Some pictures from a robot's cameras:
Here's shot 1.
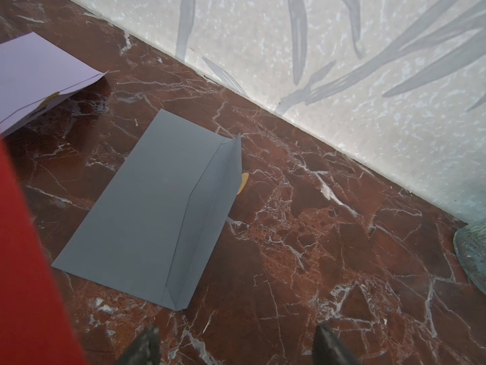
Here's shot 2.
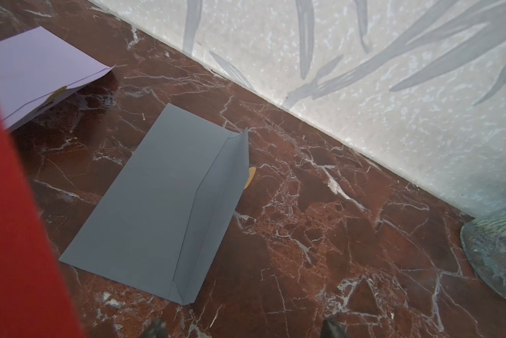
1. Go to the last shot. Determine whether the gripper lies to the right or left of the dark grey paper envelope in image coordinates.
right
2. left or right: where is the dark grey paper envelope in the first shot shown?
left
